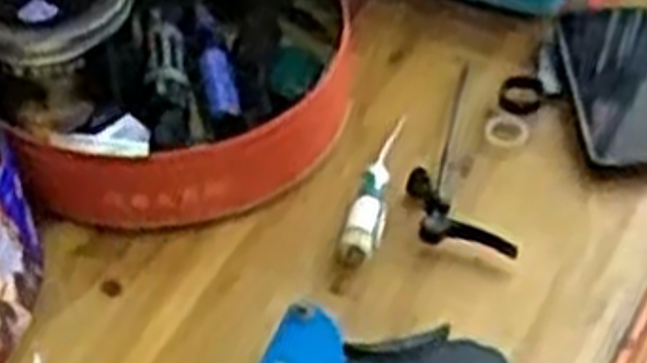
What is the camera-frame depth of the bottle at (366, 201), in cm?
94.7
